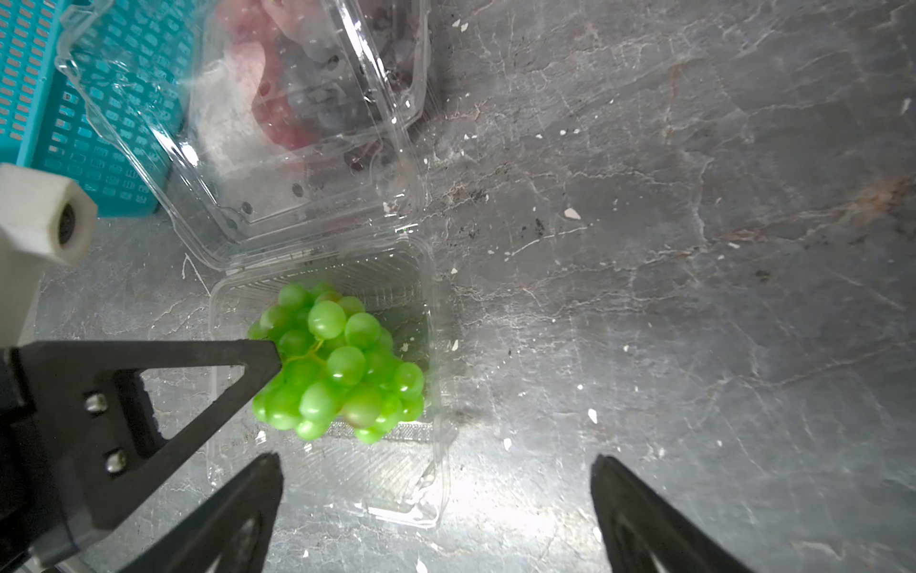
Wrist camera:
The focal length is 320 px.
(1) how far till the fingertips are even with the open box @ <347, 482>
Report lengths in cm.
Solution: About 8.6 cm.
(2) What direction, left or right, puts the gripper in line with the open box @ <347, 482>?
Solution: Left.
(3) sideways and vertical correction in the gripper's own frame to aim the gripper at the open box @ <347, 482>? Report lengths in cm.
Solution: 6.9 cm left and 13.3 cm down.
